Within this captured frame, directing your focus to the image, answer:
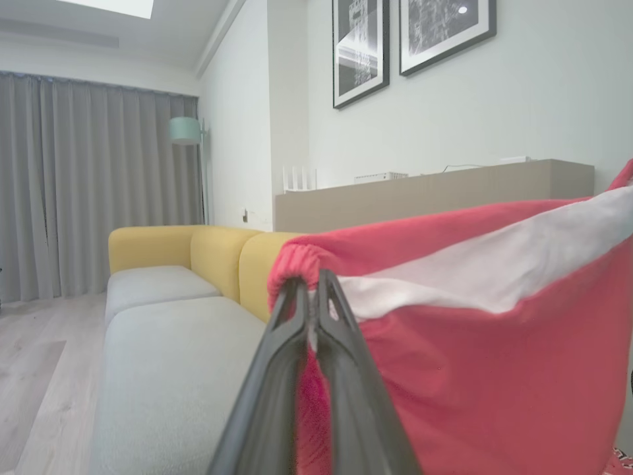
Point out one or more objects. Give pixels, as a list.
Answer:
- gathered red waistband (481, 344)

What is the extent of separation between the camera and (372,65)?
1581mm

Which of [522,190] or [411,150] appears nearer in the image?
[522,190]

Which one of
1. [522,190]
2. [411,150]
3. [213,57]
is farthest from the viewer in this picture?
[213,57]

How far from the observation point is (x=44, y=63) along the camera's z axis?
9.468 feet

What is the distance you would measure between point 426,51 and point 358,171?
0.630 metres

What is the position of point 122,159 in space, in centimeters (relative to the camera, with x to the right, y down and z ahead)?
(-202.0, -81.8, 330.8)

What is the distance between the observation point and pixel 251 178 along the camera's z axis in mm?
2344

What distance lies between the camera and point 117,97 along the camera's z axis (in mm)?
3282

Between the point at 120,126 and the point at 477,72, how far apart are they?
3413mm

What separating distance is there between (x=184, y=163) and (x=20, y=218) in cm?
162.4

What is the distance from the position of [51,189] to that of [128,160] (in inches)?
29.86

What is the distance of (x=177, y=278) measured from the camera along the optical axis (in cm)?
213.0

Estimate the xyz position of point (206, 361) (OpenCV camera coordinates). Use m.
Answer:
(-0.306, 0.344, 0.871)

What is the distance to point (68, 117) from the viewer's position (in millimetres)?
3041

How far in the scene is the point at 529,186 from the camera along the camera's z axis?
0.777m

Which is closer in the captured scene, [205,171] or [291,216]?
[291,216]

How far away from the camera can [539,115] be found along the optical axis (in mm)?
1004
